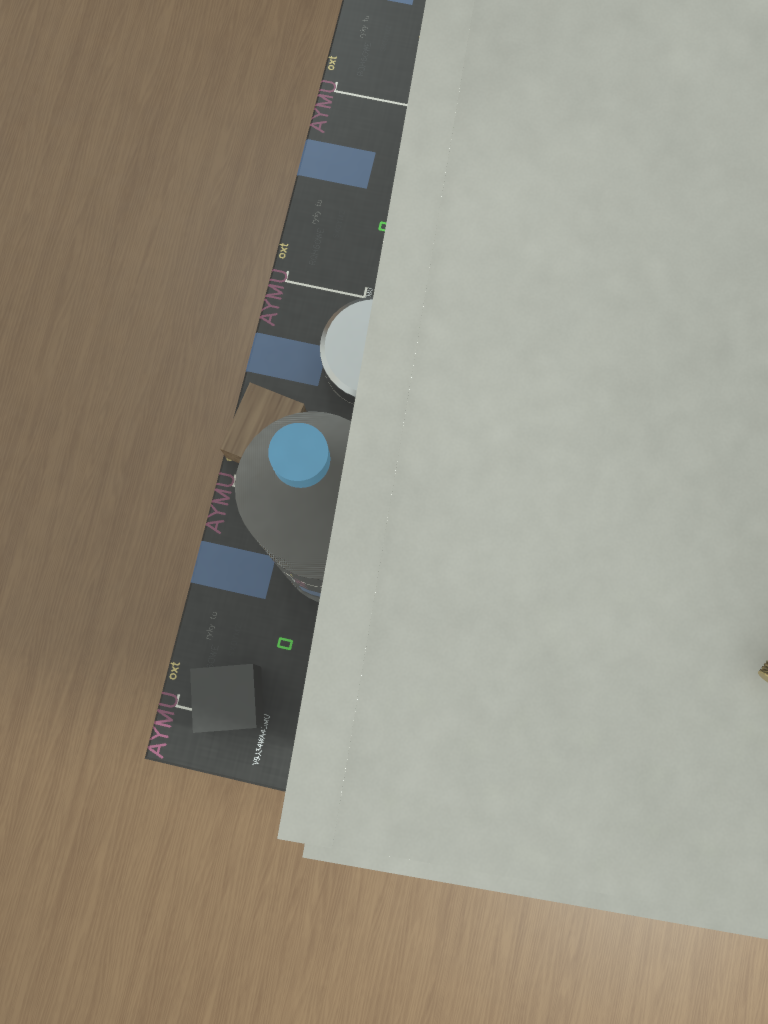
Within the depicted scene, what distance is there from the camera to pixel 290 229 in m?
0.889

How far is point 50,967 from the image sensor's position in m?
1.454

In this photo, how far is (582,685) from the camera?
0.280 metres

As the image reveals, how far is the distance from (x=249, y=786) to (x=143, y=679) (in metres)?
0.215

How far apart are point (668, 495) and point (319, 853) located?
13.2 centimetres

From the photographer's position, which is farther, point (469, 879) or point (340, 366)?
point (340, 366)

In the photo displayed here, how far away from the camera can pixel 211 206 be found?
65.49 inches

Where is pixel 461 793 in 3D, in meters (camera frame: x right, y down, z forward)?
(0.020, 0.073, 0.275)

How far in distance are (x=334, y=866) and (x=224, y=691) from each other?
788 millimetres

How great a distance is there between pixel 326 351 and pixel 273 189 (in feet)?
3.039

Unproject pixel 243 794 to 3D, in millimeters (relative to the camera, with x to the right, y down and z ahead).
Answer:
(-197, 396, 1493)

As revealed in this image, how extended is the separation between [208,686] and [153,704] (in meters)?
0.786

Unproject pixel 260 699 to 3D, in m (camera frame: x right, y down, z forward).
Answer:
(-0.093, 0.141, 0.801)

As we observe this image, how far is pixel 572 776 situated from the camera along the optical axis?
0.903ft

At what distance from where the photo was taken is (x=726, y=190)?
305 millimetres

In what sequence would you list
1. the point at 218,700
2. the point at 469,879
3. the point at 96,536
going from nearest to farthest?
1. the point at 469,879
2. the point at 218,700
3. the point at 96,536

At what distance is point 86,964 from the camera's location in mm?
1454

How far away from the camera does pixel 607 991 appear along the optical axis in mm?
1435

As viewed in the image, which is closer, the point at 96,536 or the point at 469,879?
the point at 469,879

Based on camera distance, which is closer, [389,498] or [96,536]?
[389,498]

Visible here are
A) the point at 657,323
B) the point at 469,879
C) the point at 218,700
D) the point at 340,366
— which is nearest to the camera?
the point at 469,879

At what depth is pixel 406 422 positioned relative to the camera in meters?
0.294

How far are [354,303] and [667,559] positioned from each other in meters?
0.589
